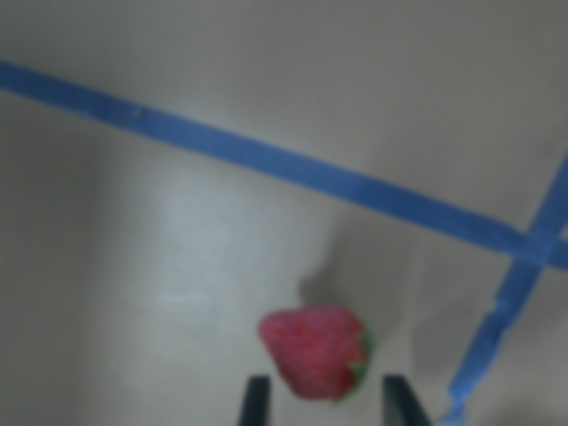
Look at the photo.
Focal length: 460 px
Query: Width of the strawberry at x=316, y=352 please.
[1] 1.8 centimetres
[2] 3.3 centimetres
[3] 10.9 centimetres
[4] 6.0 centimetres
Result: 2
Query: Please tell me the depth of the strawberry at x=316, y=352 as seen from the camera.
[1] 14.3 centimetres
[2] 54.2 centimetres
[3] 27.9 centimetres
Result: 1
